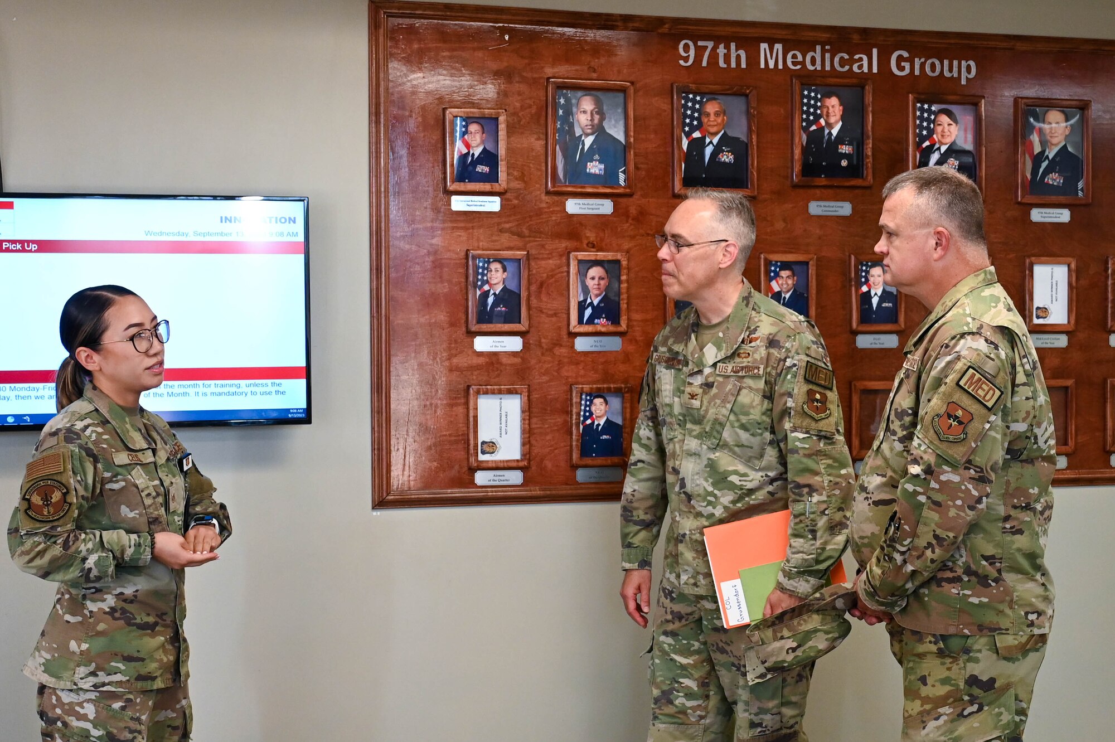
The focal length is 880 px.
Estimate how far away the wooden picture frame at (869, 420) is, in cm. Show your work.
Endpoints: (860, 380), (860, 459)
Actual size: about 27.2 cm
Size in pixels = 459 - 380 = 79 px
Distance = focal length * actual size / size in pixels = 880 * 27.2 / 79 = 303.0 cm
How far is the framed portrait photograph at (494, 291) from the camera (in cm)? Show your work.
Endpoints: (498, 251), (498, 332)
Actual size: about 26.1 cm
Size in pixels = 332 - 251 = 81 px
Distance = focal length * actual size / size in pixels = 880 * 26.1 / 81 = 283.6 cm
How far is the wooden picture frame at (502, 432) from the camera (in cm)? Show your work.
Endpoints: (498, 386), (498, 468)
Actual size: about 26.4 cm
Size in pixels = 468 - 386 = 82 px
Distance = focal length * actual size / size in pixels = 880 * 26.4 / 82 = 283.3 cm
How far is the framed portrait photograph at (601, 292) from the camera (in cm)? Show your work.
Endpoints: (598, 252), (598, 333)
Actual size: about 26.3 cm
Size in pixels = 333 - 252 = 81 px
Distance = focal length * actual size / size in pixels = 880 * 26.3 / 81 = 285.7 cm
